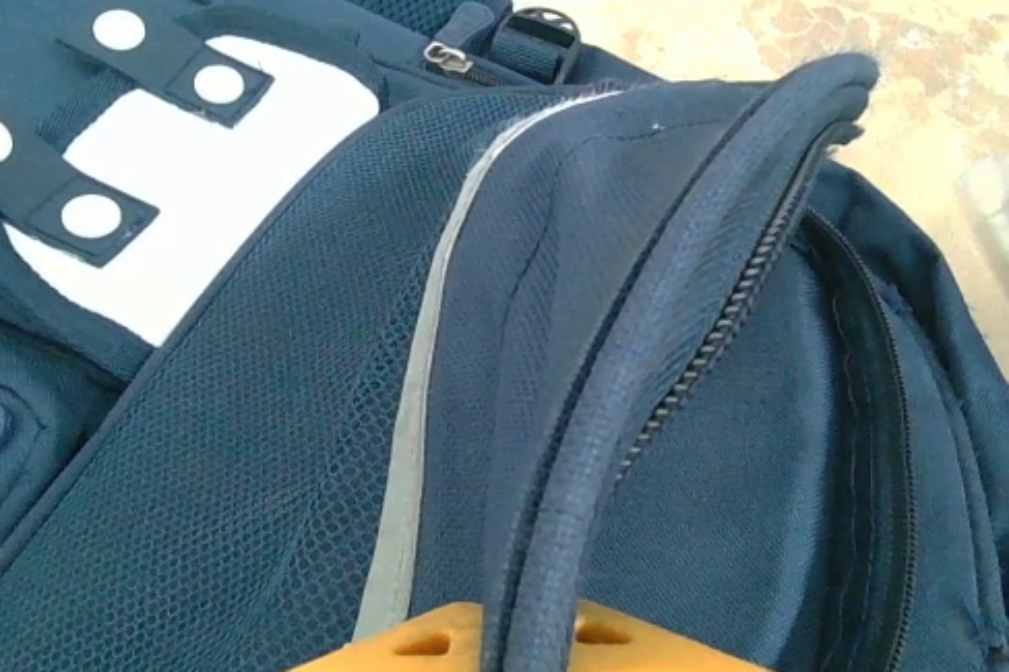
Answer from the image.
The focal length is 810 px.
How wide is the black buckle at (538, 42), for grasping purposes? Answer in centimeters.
3.0cm
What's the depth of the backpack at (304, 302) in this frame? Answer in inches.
7.3in
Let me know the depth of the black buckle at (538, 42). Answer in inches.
11.4in
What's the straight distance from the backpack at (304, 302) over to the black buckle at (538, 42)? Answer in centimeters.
15.5cm
